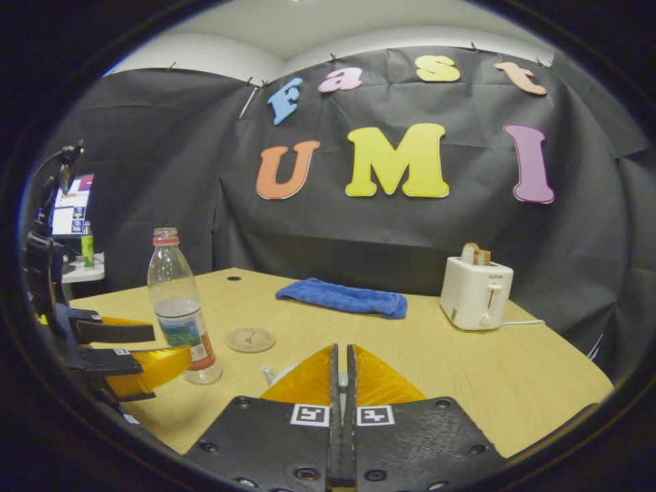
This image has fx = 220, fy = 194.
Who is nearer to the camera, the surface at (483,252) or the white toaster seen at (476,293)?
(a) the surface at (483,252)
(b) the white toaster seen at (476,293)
b

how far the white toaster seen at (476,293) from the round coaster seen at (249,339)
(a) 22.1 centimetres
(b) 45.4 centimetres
b

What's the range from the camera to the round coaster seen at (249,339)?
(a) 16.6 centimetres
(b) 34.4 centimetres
b

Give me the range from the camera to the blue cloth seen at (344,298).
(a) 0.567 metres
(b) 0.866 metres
a

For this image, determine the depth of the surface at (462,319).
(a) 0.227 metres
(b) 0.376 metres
b

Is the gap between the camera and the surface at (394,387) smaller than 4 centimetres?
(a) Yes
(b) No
b

